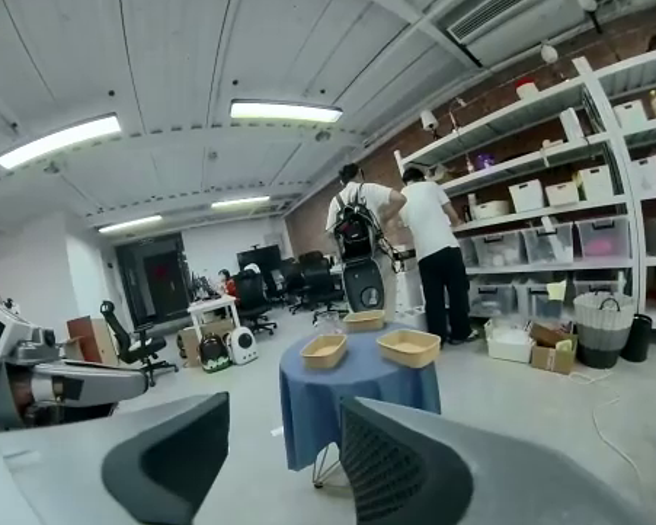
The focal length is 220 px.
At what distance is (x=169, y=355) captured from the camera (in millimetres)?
2609

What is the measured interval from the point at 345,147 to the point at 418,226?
2.623 m

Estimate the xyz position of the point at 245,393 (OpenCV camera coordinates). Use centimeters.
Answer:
(-67.1, 110.5, 156.1)

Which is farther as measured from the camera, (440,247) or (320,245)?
(320,245)

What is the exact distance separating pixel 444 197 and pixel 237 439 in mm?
2333

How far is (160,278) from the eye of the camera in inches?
171.39

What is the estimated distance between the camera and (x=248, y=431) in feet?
3.584

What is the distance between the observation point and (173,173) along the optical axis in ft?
9.273

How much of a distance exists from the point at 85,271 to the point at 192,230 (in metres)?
2.524

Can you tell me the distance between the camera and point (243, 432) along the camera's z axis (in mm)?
1081

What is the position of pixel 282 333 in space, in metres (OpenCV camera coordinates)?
(-0.649, 1.053, 3.085)

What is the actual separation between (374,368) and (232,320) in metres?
2.302

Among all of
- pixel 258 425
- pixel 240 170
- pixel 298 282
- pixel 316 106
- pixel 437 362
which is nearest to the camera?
pixel 258 425

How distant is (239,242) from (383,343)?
5073 mm

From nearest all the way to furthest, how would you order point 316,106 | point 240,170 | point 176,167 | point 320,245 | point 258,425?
point 258,425, point 316,106, point 176,167, point 240,170, point 320,245

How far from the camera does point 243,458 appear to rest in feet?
2.824

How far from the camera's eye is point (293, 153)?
353.2 cm

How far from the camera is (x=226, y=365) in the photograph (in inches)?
82.41

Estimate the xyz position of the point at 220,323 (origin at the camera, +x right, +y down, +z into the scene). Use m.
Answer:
(-1.274, 0.720, 2.343)

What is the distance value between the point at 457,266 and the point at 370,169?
8.019 ft

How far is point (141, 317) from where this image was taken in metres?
4.034

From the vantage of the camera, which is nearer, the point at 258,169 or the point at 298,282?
the point at 258,169

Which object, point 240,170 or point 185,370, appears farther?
point 240,170
